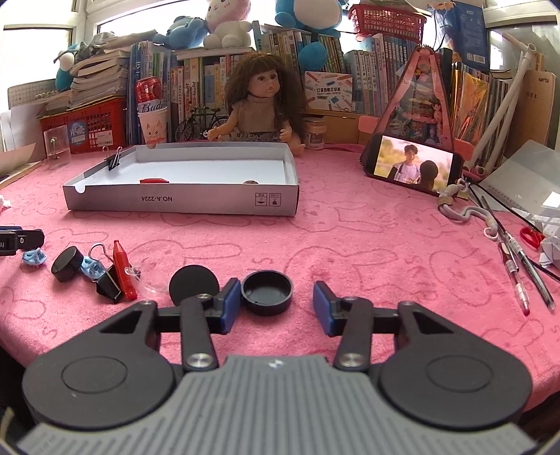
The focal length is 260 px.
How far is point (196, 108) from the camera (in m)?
0.626
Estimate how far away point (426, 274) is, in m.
0.195
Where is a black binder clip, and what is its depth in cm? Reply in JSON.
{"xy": [109, 287], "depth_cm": 15.4}
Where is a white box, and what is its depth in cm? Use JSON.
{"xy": [182, 203], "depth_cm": 26.6}
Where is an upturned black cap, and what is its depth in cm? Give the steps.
Location: (266, 292)
Edge pixels: (266, 270), (266, 316)
Size in the image = 316 - 270 = 46 px
Physical size ~ 2.9 cm
Depth = focal length * physical size / size in the image = 260 * 2.9 / 46 = 16.4 cm
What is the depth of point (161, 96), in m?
0.550
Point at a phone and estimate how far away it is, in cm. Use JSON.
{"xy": [415, 168], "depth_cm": 38.0}
